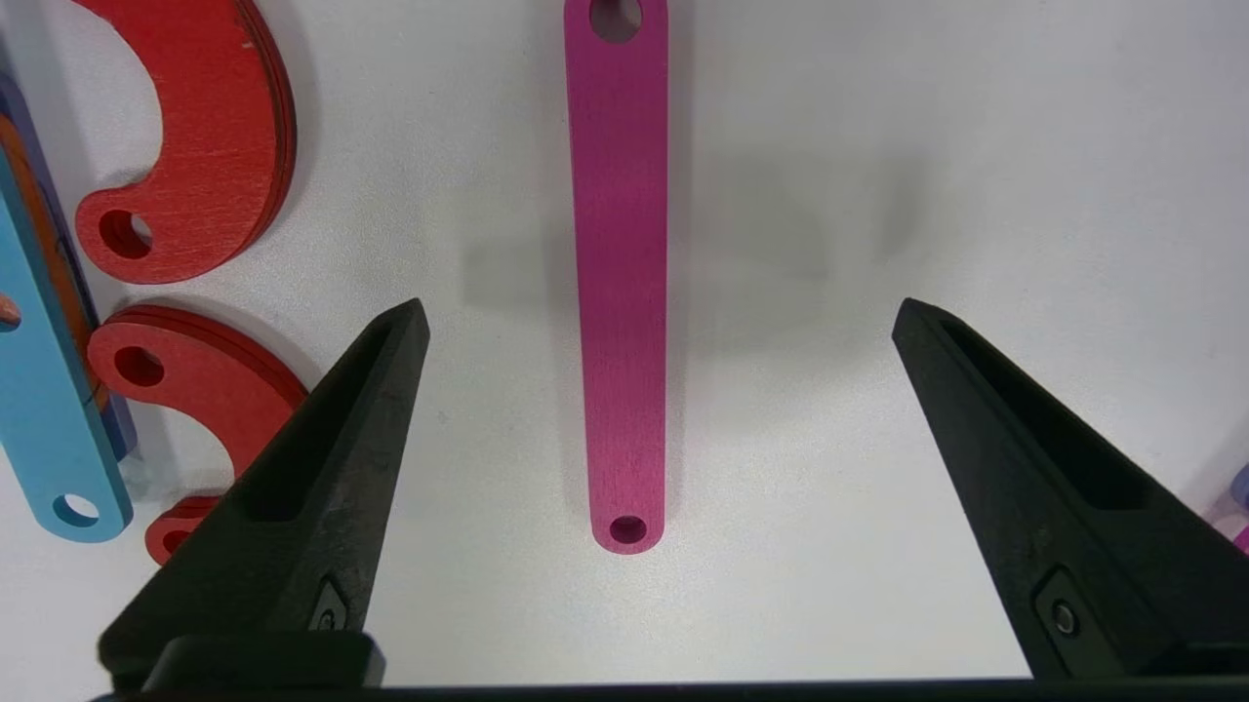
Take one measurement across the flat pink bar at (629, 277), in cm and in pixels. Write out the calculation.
True span ≈ 1.8 cm
Edge pixels: (578, 277), (667, 277)
Span in the image = 667 - 578 = 89 px
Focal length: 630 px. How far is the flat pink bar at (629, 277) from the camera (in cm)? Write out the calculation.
Depth = focal length * true span / span in the image = 630 * 1.8 / 89 = 12.7 cm
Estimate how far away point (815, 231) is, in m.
0.130
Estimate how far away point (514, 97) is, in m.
0.119
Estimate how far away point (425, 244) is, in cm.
13.1
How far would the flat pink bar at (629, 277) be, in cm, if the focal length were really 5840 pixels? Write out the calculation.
Depth = focal length * true span / span in the image = 5840 * 1.8 / 89 = 118.1 cm
